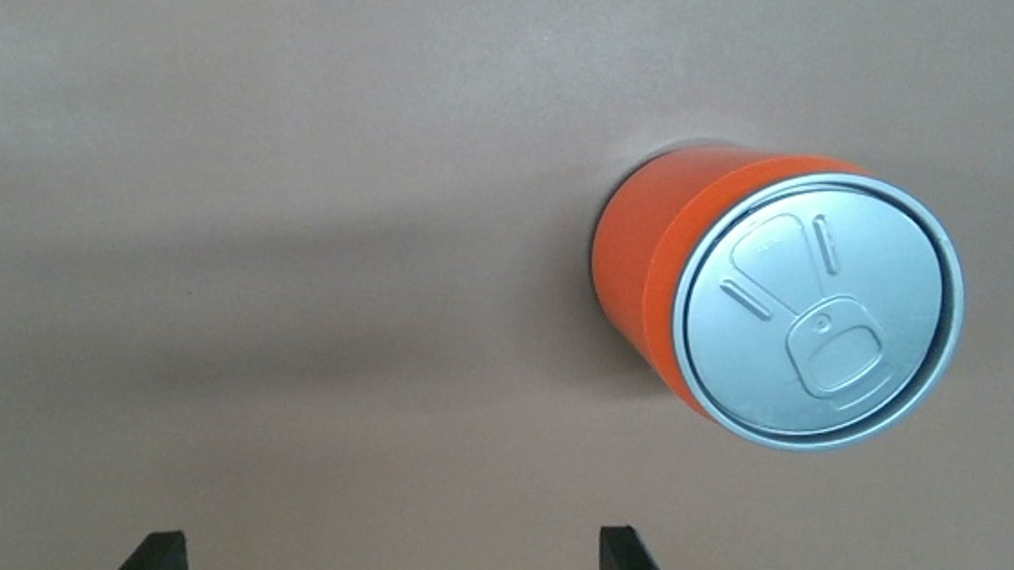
how wide would u say the orange can at pixel (783, 285) is
Reply in plain English.
Best guess: 16.2 centimetres.
Measure longest side of the orange can at pixel (783, 285). Reply in plain English.
24.6 centimetres end to end.
What depth would a depth sensor at the camera report for the orange can at pixel (783, 285)? Reply in plain English.
Maybe 39.4 centimetres.
